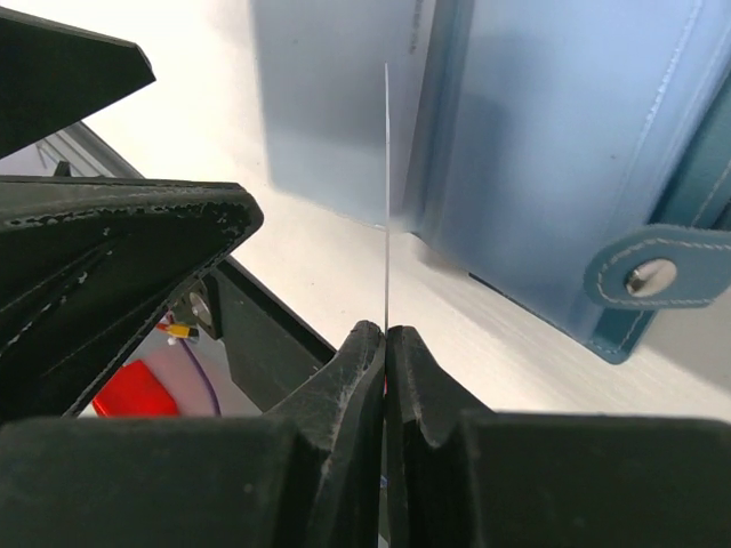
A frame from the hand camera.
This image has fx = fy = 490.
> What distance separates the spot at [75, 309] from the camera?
113 millimeters
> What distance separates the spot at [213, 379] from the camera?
513 millimeters
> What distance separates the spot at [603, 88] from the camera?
110 millimeters
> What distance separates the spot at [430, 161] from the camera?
157 millimeters
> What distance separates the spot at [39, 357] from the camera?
113 millimeters
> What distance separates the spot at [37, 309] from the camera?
107 millimeters
